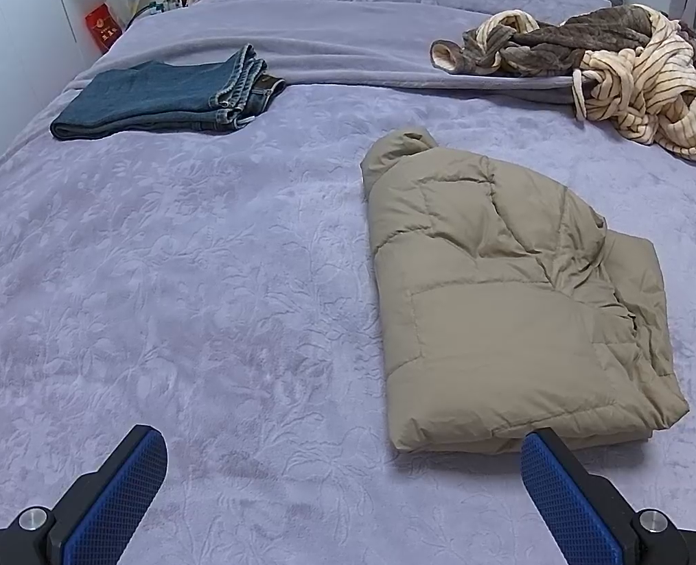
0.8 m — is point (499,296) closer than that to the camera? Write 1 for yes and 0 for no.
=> 1
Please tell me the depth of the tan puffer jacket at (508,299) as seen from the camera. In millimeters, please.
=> ~340 mm.
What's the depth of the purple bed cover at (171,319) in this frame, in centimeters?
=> ~43.7 cm.
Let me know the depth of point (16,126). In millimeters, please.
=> ~1371 mm.
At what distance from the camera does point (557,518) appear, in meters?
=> ~0.083 m.
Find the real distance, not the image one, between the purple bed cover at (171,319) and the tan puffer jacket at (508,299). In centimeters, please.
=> ~34.3 cm.
